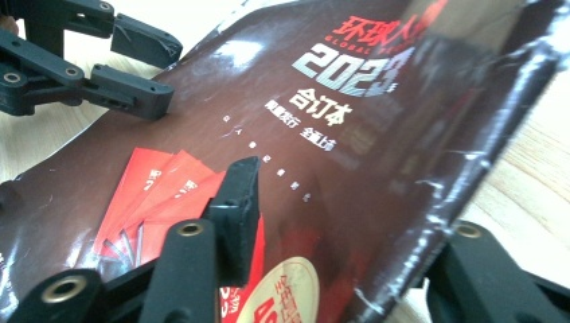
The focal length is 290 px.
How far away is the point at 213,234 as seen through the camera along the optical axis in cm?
6.5

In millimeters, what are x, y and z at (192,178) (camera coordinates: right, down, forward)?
(-47, 9, 151)

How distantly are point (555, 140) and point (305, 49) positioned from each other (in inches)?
4.96

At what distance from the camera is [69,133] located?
0.652 ft

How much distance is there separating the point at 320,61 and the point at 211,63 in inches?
3.04

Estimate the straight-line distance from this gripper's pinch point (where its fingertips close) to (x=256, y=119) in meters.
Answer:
0.06

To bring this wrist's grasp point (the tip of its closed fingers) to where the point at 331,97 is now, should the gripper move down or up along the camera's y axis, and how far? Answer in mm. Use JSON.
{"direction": "up", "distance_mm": 37}

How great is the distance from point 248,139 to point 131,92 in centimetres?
6.9

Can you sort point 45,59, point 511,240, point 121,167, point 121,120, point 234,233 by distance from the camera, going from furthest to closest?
point 121,120 > point 121,167 > point 45,59 > point 511,240 > point 234,233

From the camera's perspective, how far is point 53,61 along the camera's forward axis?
0.14m

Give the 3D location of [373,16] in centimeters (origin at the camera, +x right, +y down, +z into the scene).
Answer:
(4.9, -8.0, 16.1)

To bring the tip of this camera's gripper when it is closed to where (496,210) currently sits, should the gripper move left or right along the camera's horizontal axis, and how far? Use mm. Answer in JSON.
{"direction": "right", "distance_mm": 76}

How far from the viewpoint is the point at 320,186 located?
0.343 ft

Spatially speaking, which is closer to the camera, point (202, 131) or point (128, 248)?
point (128, 248)

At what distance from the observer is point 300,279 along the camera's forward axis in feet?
0.30

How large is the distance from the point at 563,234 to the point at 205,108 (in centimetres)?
17.4

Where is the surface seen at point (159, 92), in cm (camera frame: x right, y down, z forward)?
(-6.9, -3.8, 16.1)

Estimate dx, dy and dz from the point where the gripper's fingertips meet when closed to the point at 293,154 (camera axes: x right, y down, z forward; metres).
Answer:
(-0.005, -0.010, 0.012)

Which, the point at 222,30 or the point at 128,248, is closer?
the point at 128,248

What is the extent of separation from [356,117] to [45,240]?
0.17 metres

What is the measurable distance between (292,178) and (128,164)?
0.352 feet

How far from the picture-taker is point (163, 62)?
0.20 metres

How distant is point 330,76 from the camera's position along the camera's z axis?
0.495ft

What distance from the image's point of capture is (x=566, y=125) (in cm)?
12.4

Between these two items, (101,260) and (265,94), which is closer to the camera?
(101,260)

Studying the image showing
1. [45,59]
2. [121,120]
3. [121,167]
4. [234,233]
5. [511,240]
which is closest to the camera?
[234,233]

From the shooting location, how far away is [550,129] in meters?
0.12
